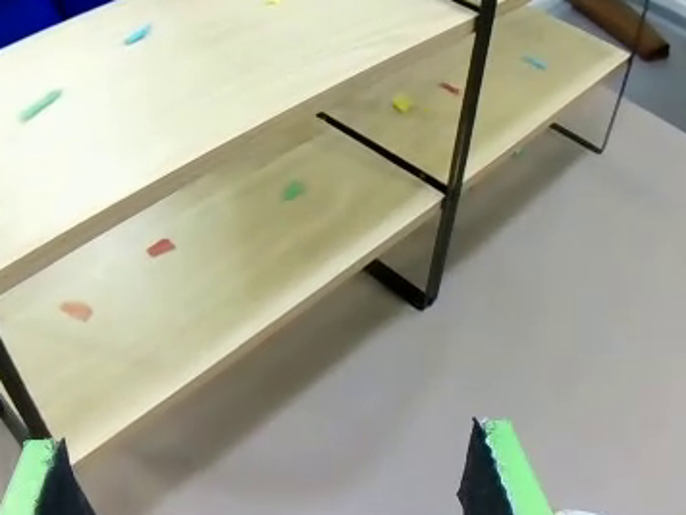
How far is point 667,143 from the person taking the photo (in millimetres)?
988

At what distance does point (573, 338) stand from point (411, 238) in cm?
21.9

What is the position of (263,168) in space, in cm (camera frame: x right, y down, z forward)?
(-7.3, -8.2, 63.7)

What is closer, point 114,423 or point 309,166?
point 114,423

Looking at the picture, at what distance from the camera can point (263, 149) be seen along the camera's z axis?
2.149 ft

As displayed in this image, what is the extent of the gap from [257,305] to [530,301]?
35.8 cm

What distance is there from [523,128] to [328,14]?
307mm

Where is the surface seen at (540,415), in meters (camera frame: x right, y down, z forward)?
(0.196, 0.153, 0.657)

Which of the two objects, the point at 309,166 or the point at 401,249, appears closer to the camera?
the point at 309,166

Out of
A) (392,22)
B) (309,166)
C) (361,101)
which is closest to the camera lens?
(392,22)

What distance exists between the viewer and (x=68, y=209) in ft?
1.073

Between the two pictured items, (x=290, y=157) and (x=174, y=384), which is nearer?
(x=174, y=384)

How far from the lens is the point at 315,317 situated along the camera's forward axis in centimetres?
72.4

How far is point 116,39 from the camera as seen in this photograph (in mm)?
442

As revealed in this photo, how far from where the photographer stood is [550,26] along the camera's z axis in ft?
2.822

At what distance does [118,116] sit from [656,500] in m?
0.571

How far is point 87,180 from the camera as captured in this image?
0.342 metres

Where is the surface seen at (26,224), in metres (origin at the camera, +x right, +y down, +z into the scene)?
(-0.155, -0.017, 0.318)

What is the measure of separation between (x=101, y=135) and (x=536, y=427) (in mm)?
486

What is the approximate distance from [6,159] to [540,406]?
1.749ft

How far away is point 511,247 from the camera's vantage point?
2.665 ft

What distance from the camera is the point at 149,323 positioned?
0.507 m

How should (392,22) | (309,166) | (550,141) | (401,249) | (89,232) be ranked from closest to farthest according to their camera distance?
(89,232) < (392,22) < (309,166) < (401,249) < (550,141)
